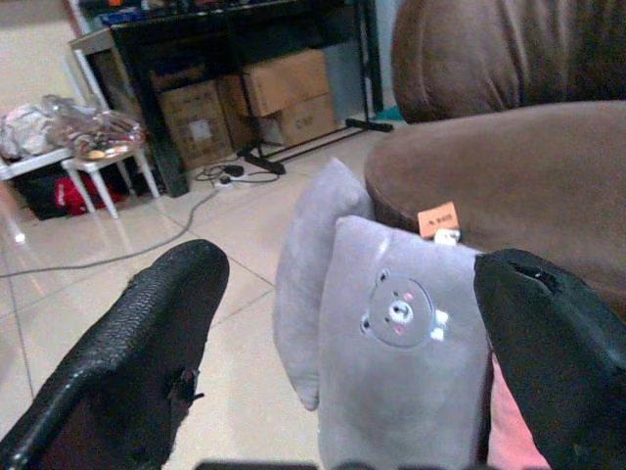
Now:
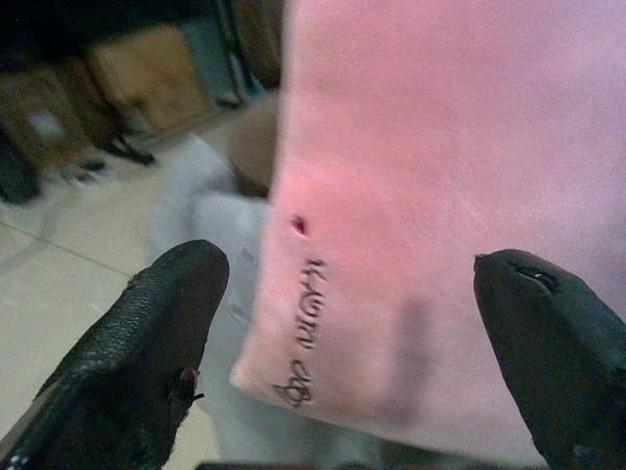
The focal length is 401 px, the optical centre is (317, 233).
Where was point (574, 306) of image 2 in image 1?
on the gripper
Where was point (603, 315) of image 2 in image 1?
on the gripper
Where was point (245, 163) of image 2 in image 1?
[382, 191]
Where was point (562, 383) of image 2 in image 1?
on the gripper
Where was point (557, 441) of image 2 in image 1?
on the gripper
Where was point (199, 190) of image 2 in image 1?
[340, 211]
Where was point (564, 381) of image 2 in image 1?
on the gripper
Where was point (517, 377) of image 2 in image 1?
on the gripper
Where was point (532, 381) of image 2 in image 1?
on the gripper
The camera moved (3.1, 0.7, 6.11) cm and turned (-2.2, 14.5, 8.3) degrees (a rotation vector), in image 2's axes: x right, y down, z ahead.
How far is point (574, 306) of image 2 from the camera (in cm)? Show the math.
Match in image 1: it moves with the camera, so can't triangulate
Depth by eye ~ 7.0 cm
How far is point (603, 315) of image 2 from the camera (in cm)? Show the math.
Match in image 1: it moves with the camera, so can't triangulate
Depth by eye ~ 6.8 cm
